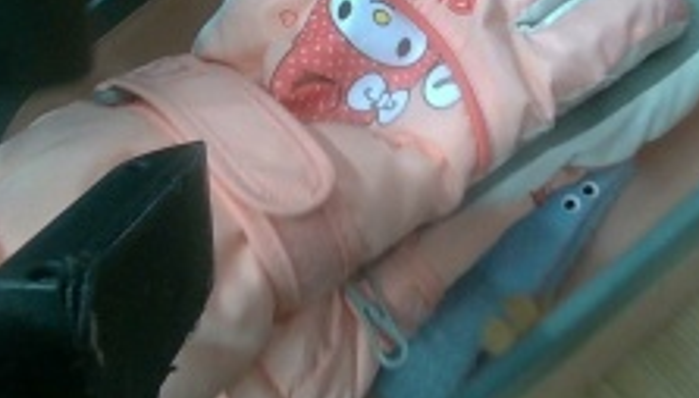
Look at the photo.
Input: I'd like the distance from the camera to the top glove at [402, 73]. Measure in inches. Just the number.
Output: 6.0
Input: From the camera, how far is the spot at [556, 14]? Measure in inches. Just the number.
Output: 6.2
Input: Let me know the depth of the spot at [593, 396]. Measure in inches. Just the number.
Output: 7.8
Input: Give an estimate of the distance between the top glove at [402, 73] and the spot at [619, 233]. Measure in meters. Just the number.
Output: 0.100
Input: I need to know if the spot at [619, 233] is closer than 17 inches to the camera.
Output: Yes
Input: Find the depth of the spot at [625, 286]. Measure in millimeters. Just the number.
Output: 127
